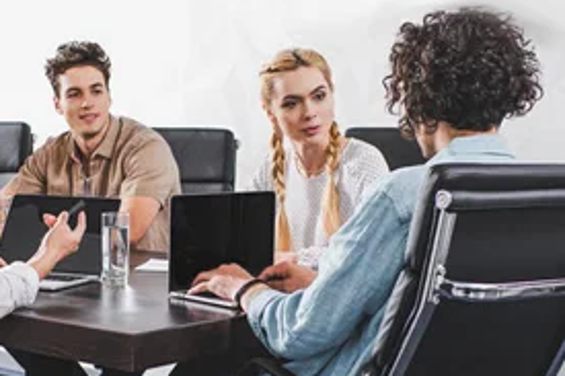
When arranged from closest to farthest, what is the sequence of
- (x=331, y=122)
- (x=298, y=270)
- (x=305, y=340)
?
(x=305, y=340) → (x=298, y=270) → (x=331, y=122)

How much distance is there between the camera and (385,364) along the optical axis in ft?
6.68

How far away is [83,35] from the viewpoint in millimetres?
5408

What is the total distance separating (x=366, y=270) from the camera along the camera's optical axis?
2107 millimetres

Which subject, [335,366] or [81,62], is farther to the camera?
[81,62]

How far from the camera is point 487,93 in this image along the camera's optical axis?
2247 mm

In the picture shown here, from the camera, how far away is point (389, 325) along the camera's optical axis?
201 cm

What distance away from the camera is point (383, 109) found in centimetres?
451

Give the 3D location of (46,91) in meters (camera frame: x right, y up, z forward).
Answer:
(-1.14, 0.47, 5.50)

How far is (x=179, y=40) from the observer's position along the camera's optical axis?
16.7 ft

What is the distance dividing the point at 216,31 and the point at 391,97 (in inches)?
103

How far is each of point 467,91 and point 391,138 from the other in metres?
1.46

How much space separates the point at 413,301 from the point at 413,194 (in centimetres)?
20

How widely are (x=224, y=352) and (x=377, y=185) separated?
0.51 meters

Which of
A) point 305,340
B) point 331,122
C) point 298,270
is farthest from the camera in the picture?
point 331,122

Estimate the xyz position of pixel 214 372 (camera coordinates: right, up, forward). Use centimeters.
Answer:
(-16, -45, 274)

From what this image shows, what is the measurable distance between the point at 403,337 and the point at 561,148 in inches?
89.7

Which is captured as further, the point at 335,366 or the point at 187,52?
the point at 187,52

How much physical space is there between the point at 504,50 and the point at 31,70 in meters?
3.69

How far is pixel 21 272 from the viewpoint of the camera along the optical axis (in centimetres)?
239

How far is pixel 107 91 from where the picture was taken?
12.4ft

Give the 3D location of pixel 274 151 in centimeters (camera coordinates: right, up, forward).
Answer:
(-3, 11, 354)

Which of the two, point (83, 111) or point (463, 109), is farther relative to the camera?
point (83, 111)
